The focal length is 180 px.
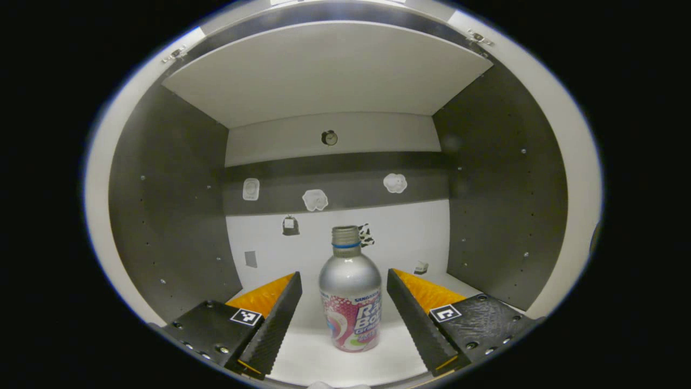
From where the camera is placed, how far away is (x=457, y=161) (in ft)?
0.94

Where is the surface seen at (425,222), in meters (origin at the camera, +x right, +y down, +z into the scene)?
(0.170, 0.060, 0.333)

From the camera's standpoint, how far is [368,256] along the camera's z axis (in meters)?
0.32

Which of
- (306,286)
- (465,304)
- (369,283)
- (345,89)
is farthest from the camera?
(306,286)

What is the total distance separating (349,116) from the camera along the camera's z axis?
0.33m

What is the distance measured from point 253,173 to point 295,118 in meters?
0.16

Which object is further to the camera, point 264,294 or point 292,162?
point 292,162

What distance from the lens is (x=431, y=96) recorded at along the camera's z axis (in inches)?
10.01

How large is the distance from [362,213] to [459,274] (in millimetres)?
272

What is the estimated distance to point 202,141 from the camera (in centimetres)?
22.3

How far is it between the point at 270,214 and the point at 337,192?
139 millimetres

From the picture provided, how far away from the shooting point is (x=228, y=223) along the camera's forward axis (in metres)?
0.30

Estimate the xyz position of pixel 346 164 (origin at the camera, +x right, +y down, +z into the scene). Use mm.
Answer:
(3, -71, 324)

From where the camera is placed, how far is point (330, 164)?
1.057ft

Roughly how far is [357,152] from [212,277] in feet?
1.29

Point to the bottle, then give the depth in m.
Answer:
[351, 302], 0.126 m

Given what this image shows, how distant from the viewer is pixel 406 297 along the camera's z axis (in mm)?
96

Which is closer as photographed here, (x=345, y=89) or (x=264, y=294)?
(x=264, y=294)
